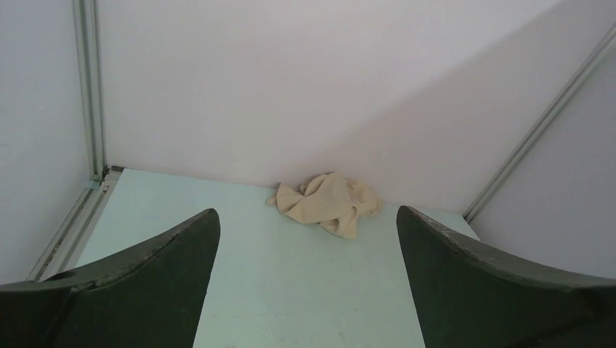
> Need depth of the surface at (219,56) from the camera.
686 mm
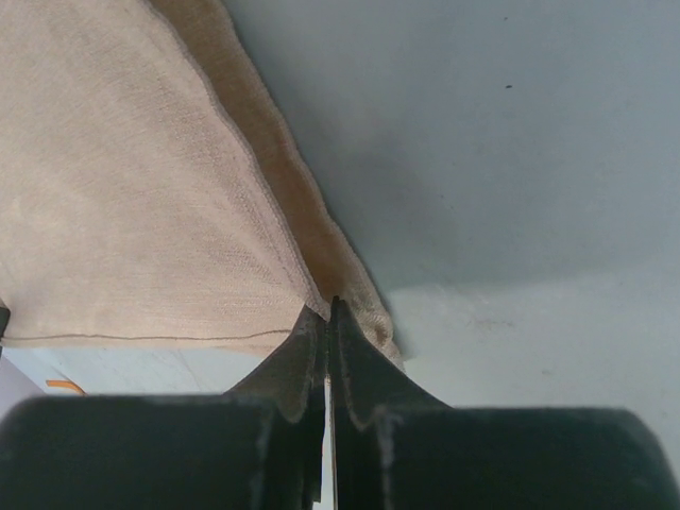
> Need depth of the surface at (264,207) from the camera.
134 mm
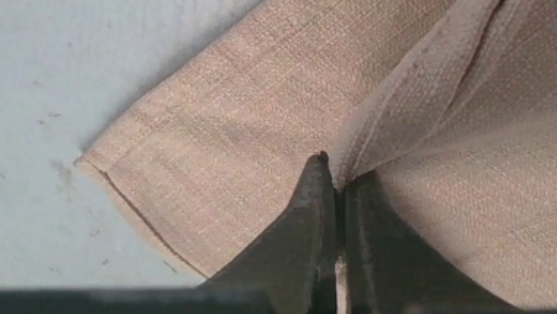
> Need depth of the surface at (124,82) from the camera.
203 mm
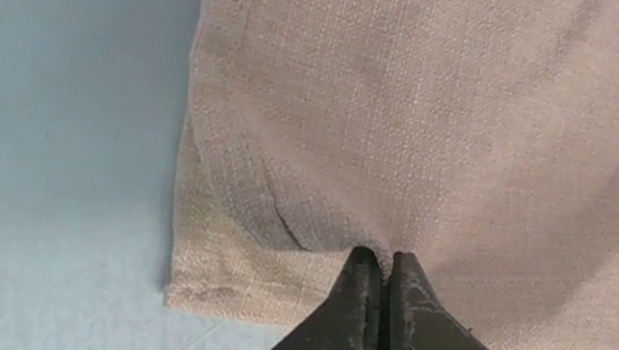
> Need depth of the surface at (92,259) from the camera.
153 mm
